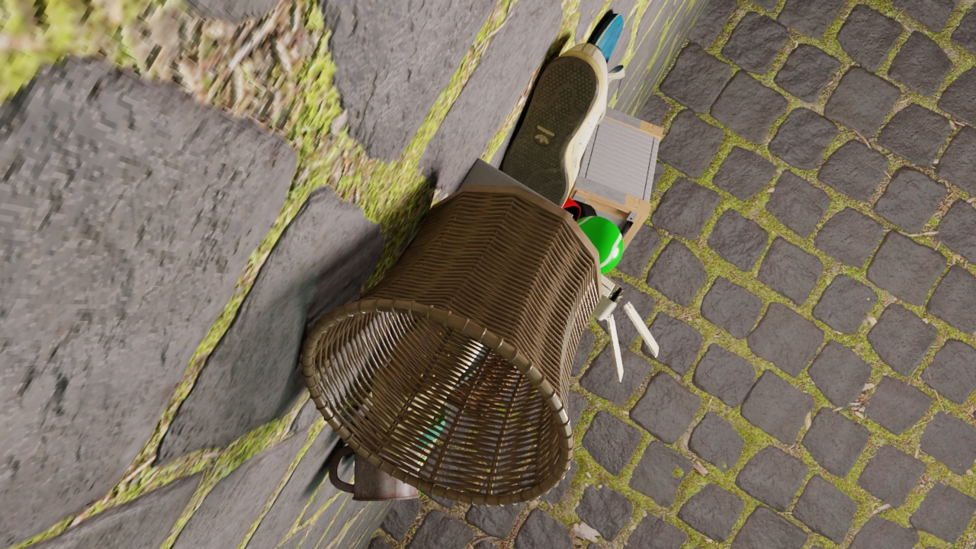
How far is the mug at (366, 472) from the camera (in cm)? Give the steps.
Edges: (336, 449), (415, 498)
True size across the line of sight ~ 12.7 cm
Size in the image = sqrt((415 - 336)**2 + (498 - 449)**2) = 93 px
Focal length ~ 700 px
Distance from the camera = focal length * true size / size in the image = 700 * 12.7 / 93 = 95.6 cm
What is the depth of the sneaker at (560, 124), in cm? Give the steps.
Edges: (595, 45), (531, 189)
True size across the line of sight ~ 19.2 cm
Size in the image = sqrt((595 - 531)**2 + (189 - 45)**2) = 158 px
Distance from the camera = focal length * true size / size in the image = 700 * 19.2 / 158 = 85.1 cm
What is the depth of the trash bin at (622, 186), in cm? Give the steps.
Edges: (662, 130), (624, 241)
True size across the line of sight ~ 23.0 cm
Size in the image = sqrt((662 - 624)**2 + (241 - 130)**2) = 117 px
Distance from the camera = focal length * true size / size in the image = 700 * 23.0 / 117 = 137.6 cm
